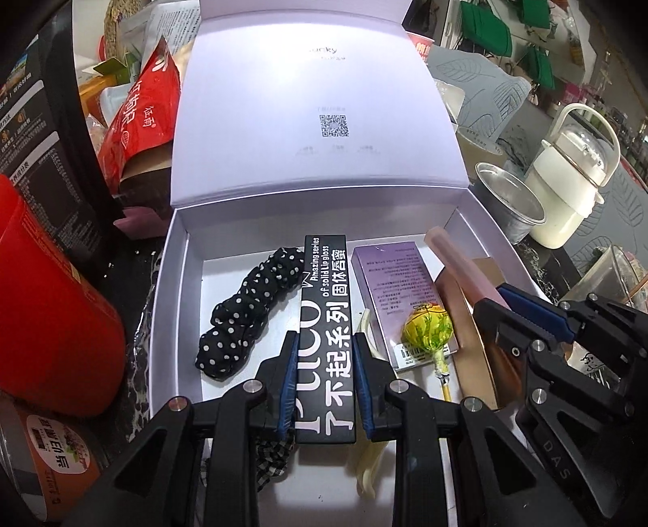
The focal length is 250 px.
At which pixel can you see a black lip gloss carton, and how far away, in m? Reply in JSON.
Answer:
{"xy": [326, 324], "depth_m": 0.114}

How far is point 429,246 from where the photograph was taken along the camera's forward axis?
15.1 cm

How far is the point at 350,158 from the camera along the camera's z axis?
15.0 cm

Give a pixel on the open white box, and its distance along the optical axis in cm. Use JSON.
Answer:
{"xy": [177, 283], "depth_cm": 12.6}

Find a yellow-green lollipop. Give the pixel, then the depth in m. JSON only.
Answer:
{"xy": [427, 328], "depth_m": 0.120}

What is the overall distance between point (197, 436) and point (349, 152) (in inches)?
6.72

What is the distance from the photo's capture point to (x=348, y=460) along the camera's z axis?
11.1cm

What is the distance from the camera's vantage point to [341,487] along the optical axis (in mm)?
101

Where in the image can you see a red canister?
[48,324]

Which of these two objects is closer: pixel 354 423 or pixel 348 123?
pixel 354 423

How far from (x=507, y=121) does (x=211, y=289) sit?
552mm

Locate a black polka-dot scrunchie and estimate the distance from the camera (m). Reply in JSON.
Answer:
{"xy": [247, 307], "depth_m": 0.135}

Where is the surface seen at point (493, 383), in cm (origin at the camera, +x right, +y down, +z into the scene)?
(9.6, 6.1, 10.5)

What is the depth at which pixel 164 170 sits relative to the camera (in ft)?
0.474

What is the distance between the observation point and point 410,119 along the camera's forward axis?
15.9cm

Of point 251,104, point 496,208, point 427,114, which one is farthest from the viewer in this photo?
point 496,208

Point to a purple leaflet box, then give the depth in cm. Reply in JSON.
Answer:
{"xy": [397, 292], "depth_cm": 15.6}

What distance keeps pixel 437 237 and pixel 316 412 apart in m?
0.123

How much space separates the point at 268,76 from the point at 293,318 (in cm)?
17.8

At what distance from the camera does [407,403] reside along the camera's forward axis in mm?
68

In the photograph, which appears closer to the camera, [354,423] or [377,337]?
[354,423]

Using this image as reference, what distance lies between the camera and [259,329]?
0.465 ft

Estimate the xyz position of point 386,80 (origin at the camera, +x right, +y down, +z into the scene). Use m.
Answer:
(0.053, -0.160, 0.155)
